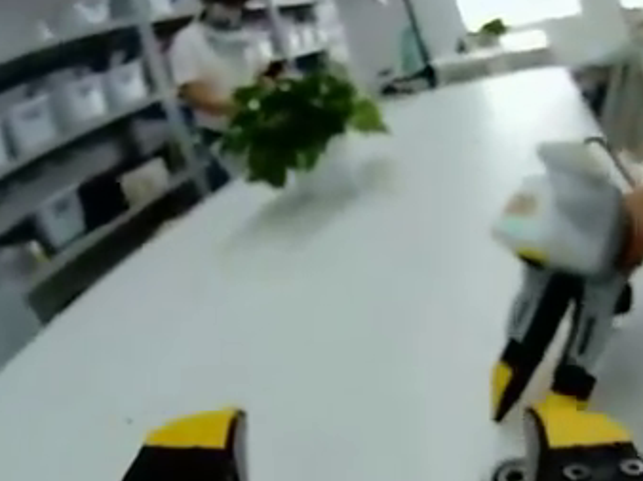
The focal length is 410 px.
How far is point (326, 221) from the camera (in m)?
0.771
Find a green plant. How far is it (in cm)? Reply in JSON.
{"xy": [284, 122], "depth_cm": 76.4}
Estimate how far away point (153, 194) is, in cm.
215.8
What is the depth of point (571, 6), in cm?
407.7
